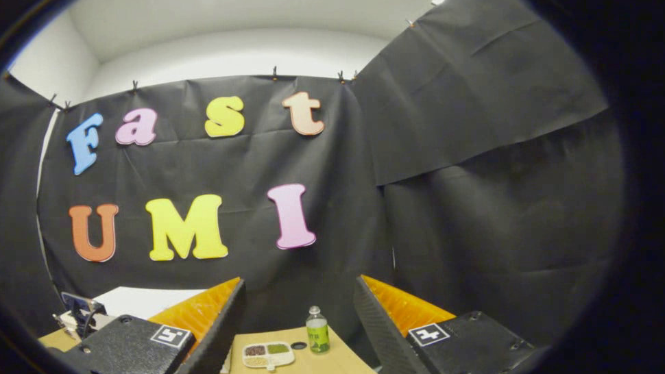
Operator: How far does the point at (187, 113) lie from the point of view of this shot?
(A) 0.85 metres
(B) 2.45 metres
(C) 0.50 metres
(D) 1.44 metres
Robot: A
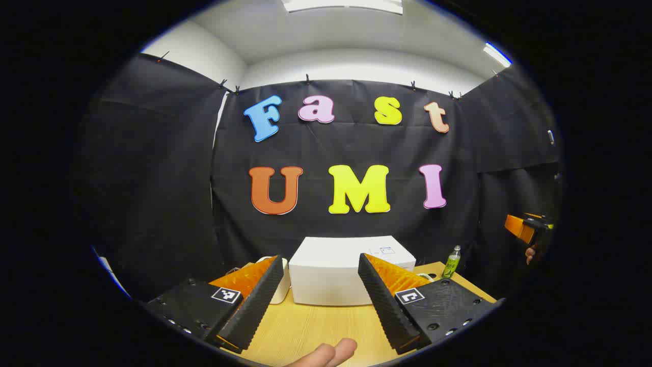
Operator: How far does the point at (296, 175) lie from the point of view of this shot?
(A) 0.83 metres
(B) 0.57 metres
(C) 0.39 metres
Robot: A
